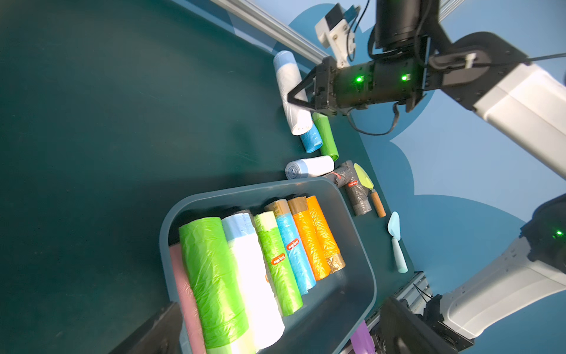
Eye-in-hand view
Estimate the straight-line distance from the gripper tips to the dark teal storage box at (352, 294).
Approximately 35.9 cm.

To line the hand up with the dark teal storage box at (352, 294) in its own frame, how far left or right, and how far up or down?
Right 14.5 cm / down 26.0 cm.

